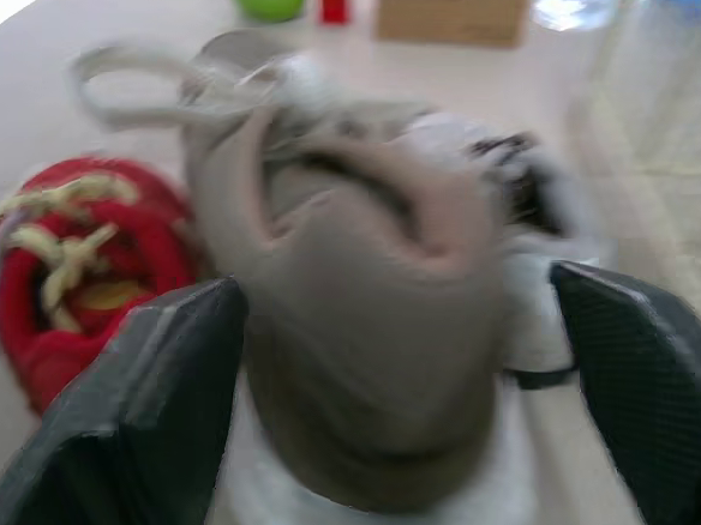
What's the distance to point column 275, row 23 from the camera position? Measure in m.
approx. 0.461 m
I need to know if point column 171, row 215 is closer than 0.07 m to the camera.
no
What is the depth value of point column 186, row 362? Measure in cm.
approx. 6.8 cm
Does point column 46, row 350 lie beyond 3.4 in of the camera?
yes
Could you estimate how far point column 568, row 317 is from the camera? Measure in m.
approx. 0.091 m
